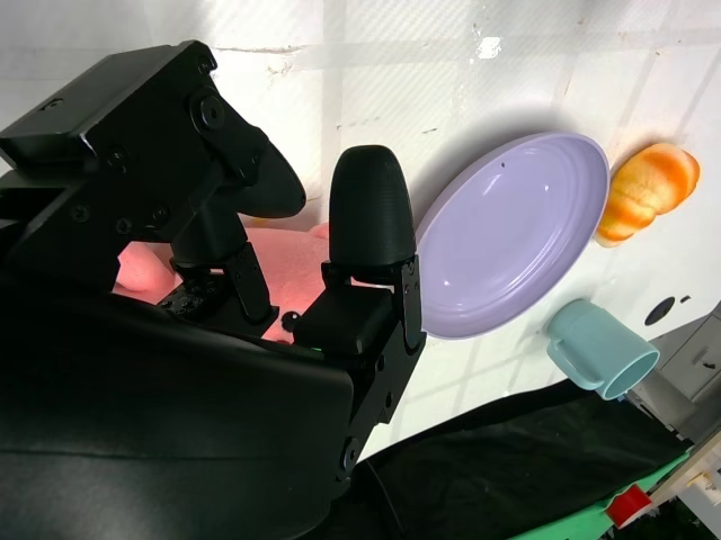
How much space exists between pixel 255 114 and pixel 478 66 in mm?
140

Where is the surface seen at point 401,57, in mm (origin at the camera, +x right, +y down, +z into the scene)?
(22, -123, 251)

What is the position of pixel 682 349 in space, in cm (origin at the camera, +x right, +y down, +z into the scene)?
(119.9, 28.6, 165.2)

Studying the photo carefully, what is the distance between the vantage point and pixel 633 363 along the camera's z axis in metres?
0.48

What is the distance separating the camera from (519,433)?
88.3 cm

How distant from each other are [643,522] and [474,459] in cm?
367.5

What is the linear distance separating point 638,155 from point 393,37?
0.26 m

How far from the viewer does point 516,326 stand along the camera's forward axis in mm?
487

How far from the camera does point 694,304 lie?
69.5cm

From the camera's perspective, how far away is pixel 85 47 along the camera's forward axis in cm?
19.3

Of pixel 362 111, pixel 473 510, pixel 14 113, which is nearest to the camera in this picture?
pixel 14 113

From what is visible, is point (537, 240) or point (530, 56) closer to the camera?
point (530, 56)

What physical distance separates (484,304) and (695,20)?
269mm

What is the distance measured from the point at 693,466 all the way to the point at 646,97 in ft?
6.26

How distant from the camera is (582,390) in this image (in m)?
0.98

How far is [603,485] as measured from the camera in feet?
2.87

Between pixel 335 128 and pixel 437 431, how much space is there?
736 mm

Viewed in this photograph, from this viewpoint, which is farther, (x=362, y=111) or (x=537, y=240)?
(x=537, y=240)

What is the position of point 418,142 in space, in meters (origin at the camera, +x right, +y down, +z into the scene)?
(0.036, -0.085, 0.288)

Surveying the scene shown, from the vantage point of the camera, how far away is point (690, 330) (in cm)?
161.7

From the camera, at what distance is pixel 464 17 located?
25.1cm

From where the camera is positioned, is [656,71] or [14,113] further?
[656,71]

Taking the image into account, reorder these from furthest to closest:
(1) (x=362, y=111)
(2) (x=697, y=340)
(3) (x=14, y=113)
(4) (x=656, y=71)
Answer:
(2) (x=697, y=340), (4) (x=656, y=71), (1) (x=362, y=111), (3) (x=14, y=113)
